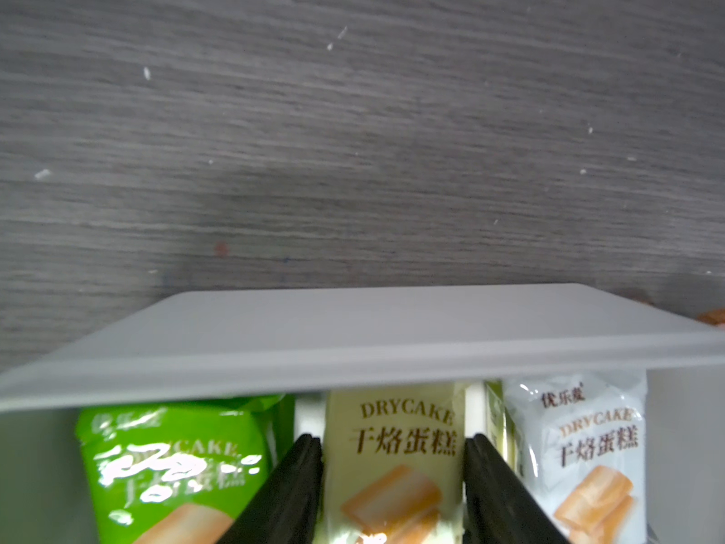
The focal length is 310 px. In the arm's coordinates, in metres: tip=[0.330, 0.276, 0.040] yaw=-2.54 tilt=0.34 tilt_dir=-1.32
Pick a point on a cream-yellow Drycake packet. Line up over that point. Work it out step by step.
Cream-yellow Drycake packet: at (392, 474)
Going straight down, the gripper lands at: (404, 447)
Offset right in the image ≈ -0.006 m
Offset up in the image ≈ 0.013 m (as if seen from straight overhead; perspective puts the point's pixel below the landing spot)
Image right, in the arm's axes = (cos(yaw), sin(yaw)) = (cos(-2.54), sin(-2.54)) = (-0.824, -0.566)
Image up, in the arm's axes = (-sin(yaw), cos(yaw)) = (0.566, -0.824)
Move = offset right · image right + offset up · image up = -0.006 · (-0.824, -0.566) + 0.013 · (0.566, -0.824) = (0.012, -0.007) m
Target = tip + move = (0.330, 0.276) + (0.012, -0.007) = (0.342, 0.269) m
Length of the move = √(0.012² + (-0.007)²) = 0.014 m
Lined up to begin with (within 0.02 m)? 0.014 < 0.02, so yes
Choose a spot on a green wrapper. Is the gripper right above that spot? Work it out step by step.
Green wrapper: at (177, 465)
Going straight down, the gripper lands at: (404, 447)
Offset right in the image ≈ -0.059 m
Offset up in the image ≈ 0.008 m (as if seen from straight overhead; perspective puts the point's pixel below the landing spot)
Image right, in the arm's axes = (cos(yaw), sin(yaw)) = (cos(-2.54), sin(-2.54)) = (-0.824, -0.566)
Image up, in the arm's axes = (-sin(yaw), cos(yaw)) = (0.566, -0.824)
Move = offset right · image right + offset up · image up = -0.059 · (-0.824, -0.566) + 0.008 · (0.566, -0.824) = (0.053, 0.027) m
Target = tip + move = (0.330, 0.276) + (0.053, 0.027) = (0.383, 0.303) m
Length of the move = √(0.053² + 0.027²) = 0.059 m
Lined up (within 0.02 m)? 0.059 ≥ 0.02, so no
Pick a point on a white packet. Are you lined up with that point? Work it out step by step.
White packet: at (587, 452)
Going straight down, the gripper lands at: (404, 447)
Offset right in the image ≈ 0.058 m
Offset up in the image ≈ -0.002 m
Image right, in the arm's axes = (cos(yaw), sin(yaw)) = (cos(-2.54), sin(-2.54)) = (-0.824, -0.566)
Image up, in the arm's axes = (-sin(yaw), cos(yaw)) = (0.566, -0.824)
Move = offset right · image right + offset up · image up = 0.058 · (-0.824, -0.566) + (-0.002) · (0.566, -0.824) = (-0.049, -0.031) m
Target = tip + move = (0.330, 0.276) + (-0.049, -0.031) = (0.281, 0.245) m
Length of the move = √((-0.049)² + (-0.031)²) = 0.058 m
Lined up (within 0.02 m)? 0.058 ≥ 0.02, so no
